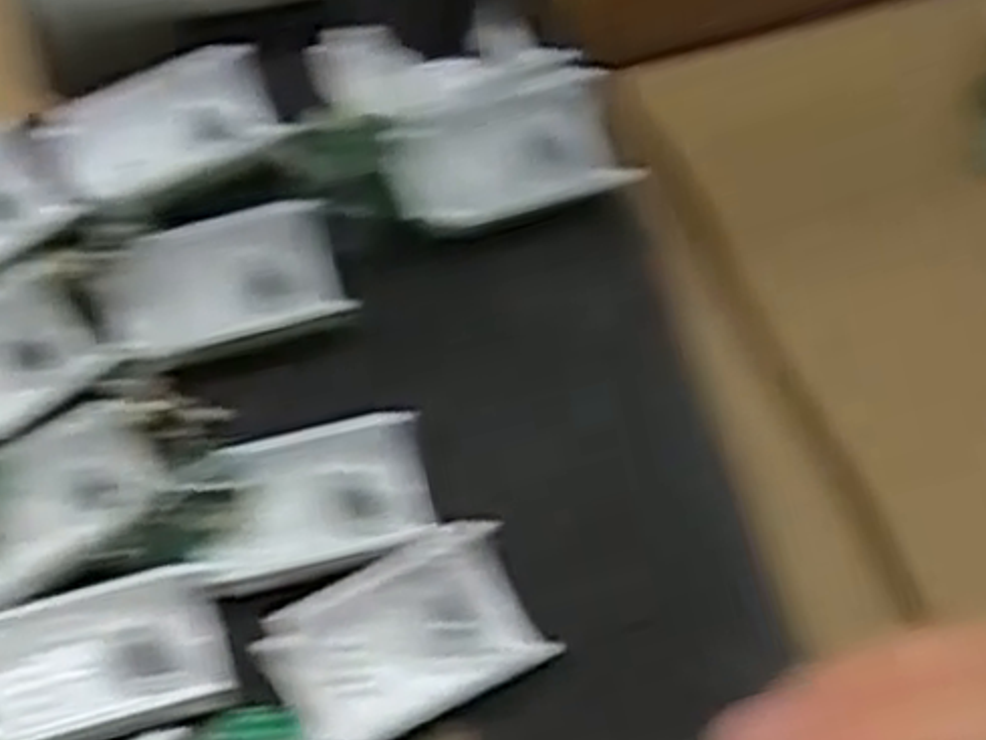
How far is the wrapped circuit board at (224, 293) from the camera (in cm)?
38.7
